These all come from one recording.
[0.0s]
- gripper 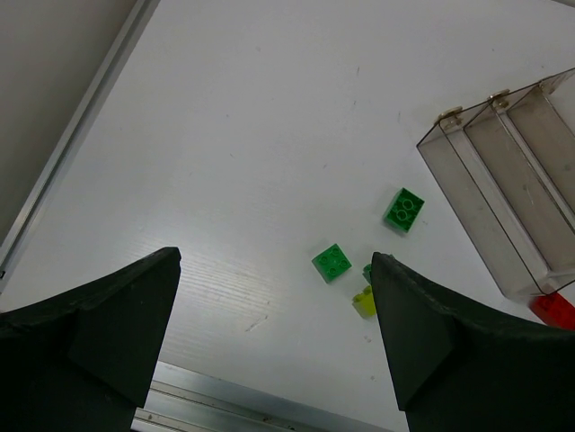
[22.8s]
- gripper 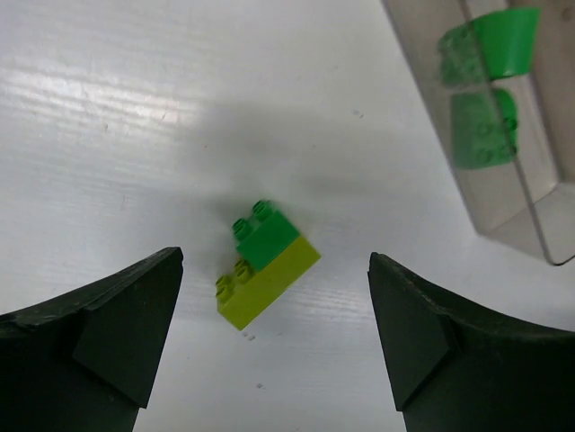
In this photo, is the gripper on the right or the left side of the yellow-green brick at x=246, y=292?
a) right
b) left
a

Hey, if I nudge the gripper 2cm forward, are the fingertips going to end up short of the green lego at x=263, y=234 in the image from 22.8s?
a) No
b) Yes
b

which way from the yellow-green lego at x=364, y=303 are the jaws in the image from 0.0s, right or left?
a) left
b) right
a

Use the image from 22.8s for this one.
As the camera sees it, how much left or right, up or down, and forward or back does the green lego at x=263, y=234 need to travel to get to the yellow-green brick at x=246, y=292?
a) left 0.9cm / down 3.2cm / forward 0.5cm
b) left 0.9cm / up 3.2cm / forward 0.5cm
a

